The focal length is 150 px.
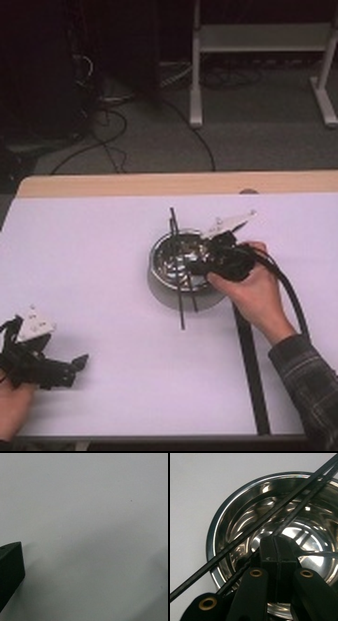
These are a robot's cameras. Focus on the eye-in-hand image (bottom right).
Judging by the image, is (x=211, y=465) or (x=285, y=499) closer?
(x=285, y=499)

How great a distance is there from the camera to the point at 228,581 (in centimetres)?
10.1

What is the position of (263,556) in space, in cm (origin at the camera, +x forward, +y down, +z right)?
(8.0, 1.0, 0.5)

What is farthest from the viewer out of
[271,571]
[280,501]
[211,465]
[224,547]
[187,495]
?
[211,465]

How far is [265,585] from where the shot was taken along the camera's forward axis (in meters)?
0.062

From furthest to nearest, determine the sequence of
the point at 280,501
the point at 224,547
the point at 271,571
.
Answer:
the point at 280,501, the point at 224,547, the point at 271,571

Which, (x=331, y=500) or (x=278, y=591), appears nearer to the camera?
(x=278, y=591)

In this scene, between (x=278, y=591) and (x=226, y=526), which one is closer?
(x=278, y=591)

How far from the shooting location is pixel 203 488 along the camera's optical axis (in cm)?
23.2

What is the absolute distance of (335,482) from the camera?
136mm

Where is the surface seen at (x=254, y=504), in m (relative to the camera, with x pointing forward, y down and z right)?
(0.154, -0.033, 0.001)

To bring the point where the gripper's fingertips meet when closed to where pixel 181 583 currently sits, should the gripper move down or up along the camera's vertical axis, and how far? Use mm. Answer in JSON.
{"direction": "down", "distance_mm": 42}

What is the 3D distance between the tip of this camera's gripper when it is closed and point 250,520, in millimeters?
51

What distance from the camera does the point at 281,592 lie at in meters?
0.078

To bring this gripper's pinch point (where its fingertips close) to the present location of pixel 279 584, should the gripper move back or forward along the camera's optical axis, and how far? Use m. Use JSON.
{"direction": "back", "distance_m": 0.035}

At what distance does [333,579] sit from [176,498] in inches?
8.99

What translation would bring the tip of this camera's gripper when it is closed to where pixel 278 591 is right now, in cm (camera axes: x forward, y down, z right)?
(-3.5, 2.2, 0.1)

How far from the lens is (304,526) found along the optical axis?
16.0 centimetres

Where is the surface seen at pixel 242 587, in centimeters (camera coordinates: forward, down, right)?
(6.1, 2.0, -0.5)

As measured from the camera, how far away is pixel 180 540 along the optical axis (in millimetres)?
189

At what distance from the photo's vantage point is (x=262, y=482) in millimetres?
150

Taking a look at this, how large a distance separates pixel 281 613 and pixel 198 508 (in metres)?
0.181

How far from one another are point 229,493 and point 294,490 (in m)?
0.105

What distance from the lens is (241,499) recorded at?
0.477 ft

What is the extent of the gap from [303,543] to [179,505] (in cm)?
17.8

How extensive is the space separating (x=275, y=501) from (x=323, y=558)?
0.239ft

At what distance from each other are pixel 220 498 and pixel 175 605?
0.142m
